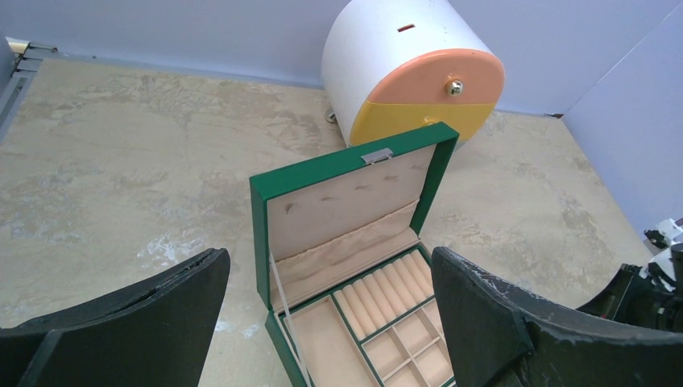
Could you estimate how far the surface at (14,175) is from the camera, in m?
approx. 0.441 meters

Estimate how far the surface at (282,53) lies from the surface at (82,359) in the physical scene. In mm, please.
approx. 663 millimeters

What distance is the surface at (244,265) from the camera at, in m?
approx. 0.457 meters

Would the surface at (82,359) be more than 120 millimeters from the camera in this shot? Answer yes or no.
no

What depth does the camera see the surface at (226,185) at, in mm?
approx. 516 millimeters

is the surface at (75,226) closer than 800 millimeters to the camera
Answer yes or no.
yes

